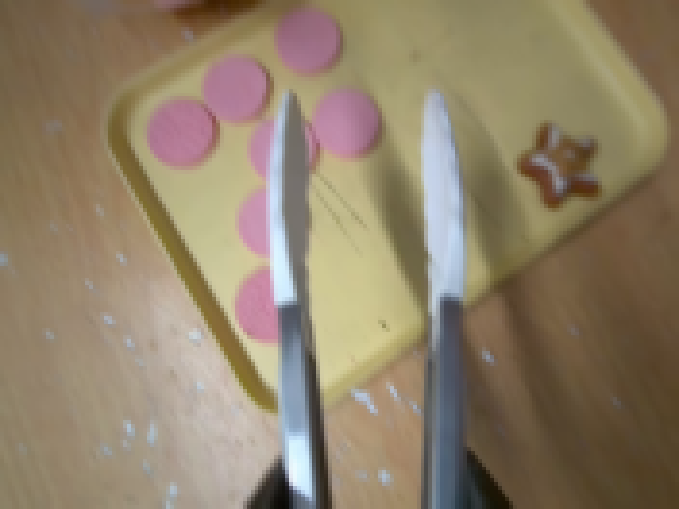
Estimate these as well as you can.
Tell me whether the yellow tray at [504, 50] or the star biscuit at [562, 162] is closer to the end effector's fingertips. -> star biscuit
